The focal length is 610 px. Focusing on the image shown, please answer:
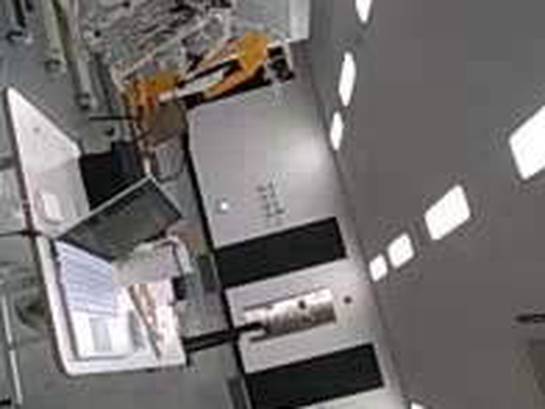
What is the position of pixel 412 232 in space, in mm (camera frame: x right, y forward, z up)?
(1524, 6795, -313)

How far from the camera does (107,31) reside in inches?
205.18

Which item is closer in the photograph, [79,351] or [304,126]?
[79,351]

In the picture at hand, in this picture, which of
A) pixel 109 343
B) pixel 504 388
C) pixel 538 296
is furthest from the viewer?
pixel 504 388

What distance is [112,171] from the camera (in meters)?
1.528

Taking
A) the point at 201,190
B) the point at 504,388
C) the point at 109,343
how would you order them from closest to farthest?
the point at 109,343
the point at 504,388
the point at 201,190

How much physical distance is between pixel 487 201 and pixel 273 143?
188.95 inches

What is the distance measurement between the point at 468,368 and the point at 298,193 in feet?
12.541

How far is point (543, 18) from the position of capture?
10.416 feet

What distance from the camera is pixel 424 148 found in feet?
18.659

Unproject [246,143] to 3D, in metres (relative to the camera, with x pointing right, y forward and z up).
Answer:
(-0.411, 8.949, 0.893)

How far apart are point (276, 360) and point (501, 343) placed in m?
4.898

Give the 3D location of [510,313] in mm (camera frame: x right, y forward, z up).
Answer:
(1760, 4625, -815)

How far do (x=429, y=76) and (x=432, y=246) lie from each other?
1902mm

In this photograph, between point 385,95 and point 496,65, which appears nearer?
point 496,65

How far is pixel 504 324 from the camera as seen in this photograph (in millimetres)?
4820

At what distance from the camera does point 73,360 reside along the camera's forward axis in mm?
1107

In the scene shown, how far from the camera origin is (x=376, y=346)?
30.860 ft

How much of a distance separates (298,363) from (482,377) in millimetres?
4101

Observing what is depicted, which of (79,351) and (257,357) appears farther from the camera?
(257,357)

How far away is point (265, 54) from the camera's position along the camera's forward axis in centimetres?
643.5

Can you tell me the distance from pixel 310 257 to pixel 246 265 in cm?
96.9

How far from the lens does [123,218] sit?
128.2 centimetres
